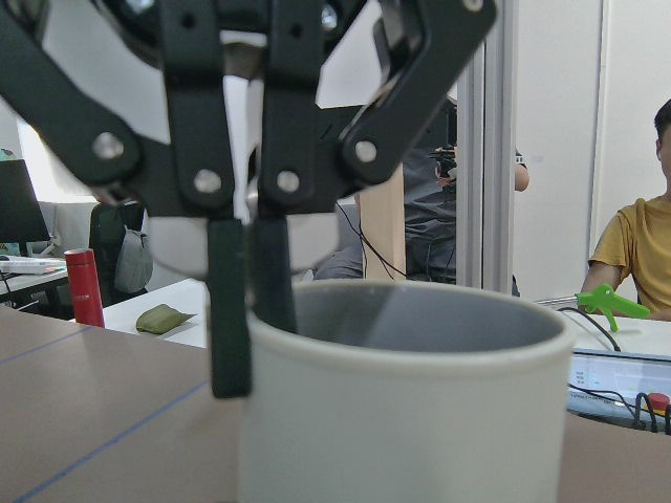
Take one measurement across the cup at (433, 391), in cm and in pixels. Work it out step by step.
Real span ≈ 6.6 cm
Opposite edges: (253, 391), (565, 391)
Span in the image = 565 - 253 = 312 px
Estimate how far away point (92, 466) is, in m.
0.551
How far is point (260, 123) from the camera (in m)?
0.111
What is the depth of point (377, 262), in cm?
134.1
